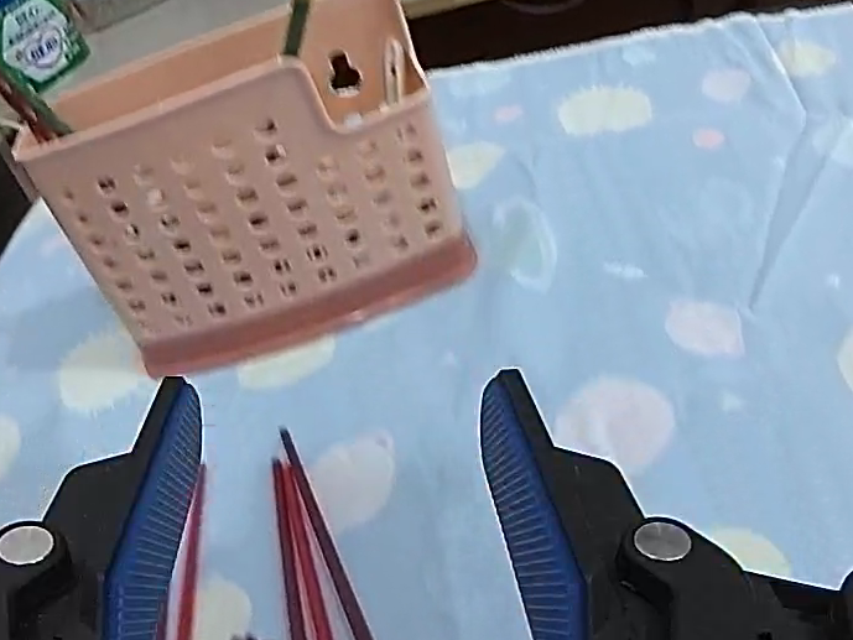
Seen through the front of a slide of this image, which side holds the pink perforated utensil basket seen at column 249, row 198, right or left? left
Sorting detections by x descending, would the pale blue spotted cloth seen at column 765, row 276 come before or after an object sitting exactly at the image centre? before
